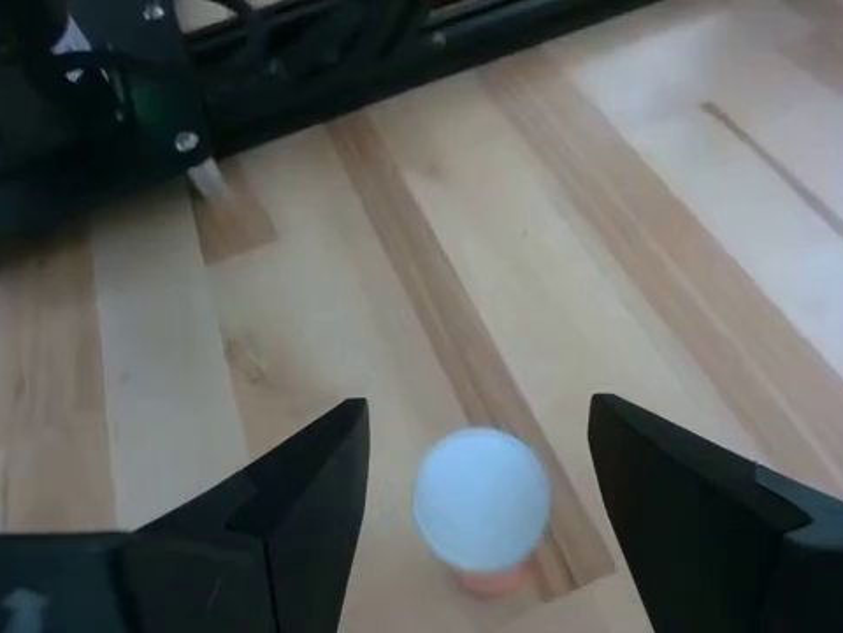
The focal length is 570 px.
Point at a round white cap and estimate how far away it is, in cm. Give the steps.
Position in the image: (482, 507)
Endpoints: (458, 577), (503, 431)
Span in pixels = sqrt((503 - 458)**2 + (577 - 431)**2) = 153 px
Real span ~ 2.8 cm
Distance from the camera = focal length * real span / span in pixels = 570 * 2.8 / 153 = 10.4 cm
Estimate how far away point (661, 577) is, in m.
0.079
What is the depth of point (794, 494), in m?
0.065
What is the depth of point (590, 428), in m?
0.105
